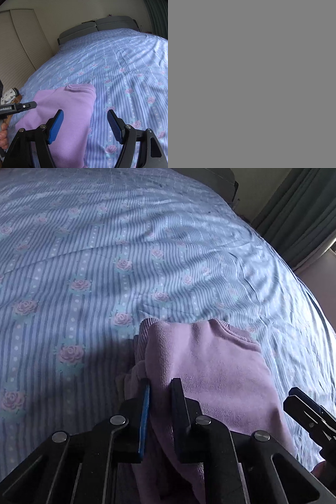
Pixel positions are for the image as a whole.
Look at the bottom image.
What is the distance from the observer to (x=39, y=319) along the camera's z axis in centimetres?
14.7

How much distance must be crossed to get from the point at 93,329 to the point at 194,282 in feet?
0.581

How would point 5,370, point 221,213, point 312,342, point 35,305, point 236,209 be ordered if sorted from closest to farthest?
point 5,370, point 35,305, point 312,342, point 221,213, point 236,209

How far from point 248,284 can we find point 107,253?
0.302 meters

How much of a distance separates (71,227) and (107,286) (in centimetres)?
14.7

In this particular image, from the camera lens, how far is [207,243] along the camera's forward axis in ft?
1.363

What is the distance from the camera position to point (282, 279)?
0.626 metres

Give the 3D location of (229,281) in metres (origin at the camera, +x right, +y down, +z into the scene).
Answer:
(0.121, -0.105, 0.350)

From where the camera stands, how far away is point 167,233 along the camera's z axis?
1.162 feet

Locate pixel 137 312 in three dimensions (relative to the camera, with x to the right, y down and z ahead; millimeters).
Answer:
(-33, -26, 209)

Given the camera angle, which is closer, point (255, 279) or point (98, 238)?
point (98, 238)

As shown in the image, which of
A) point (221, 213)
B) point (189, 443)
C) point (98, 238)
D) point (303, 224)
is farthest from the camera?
point (303, 224)

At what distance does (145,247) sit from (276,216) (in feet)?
7.336

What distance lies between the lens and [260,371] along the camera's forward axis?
0.587ft

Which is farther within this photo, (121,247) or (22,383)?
(121,247)

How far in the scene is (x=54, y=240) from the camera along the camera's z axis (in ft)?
0.687

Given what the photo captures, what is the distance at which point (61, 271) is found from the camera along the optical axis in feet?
0.605

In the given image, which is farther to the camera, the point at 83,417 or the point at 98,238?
the point at 98,238

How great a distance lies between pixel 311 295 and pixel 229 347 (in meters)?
0.994

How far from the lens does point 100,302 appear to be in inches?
7.38

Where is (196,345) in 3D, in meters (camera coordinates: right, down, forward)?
(0.025, 0.009, 0.169)

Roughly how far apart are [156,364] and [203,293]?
0.191 m

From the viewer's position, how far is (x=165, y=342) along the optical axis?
0.132 meters
